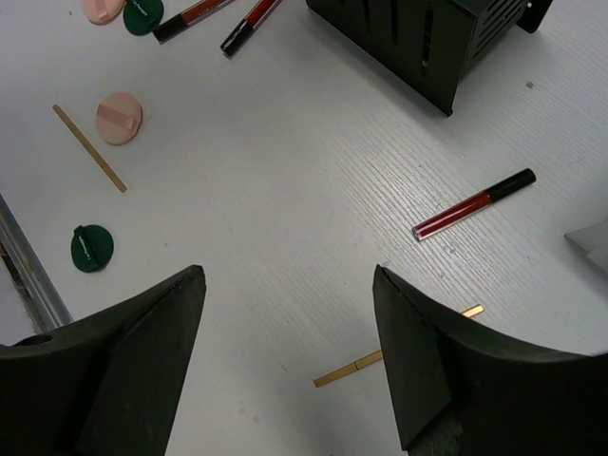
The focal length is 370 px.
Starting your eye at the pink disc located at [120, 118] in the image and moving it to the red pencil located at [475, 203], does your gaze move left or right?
right

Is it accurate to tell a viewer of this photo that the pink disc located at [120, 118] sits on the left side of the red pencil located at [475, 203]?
yes

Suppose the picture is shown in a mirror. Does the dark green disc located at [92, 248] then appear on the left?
no

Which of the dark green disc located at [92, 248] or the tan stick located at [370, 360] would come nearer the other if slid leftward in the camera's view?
the tan stick

